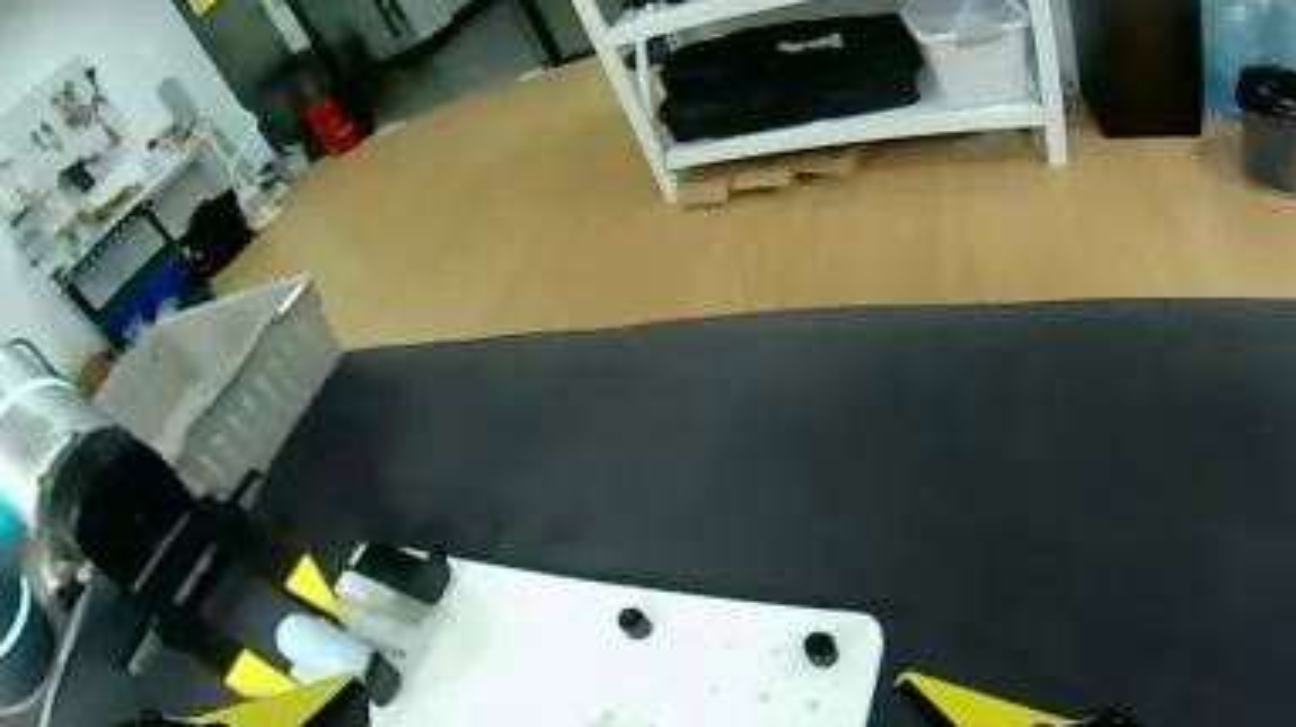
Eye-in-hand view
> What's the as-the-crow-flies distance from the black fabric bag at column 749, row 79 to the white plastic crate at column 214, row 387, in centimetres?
158.4 cm
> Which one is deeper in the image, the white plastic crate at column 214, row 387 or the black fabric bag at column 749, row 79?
The black fabric bag
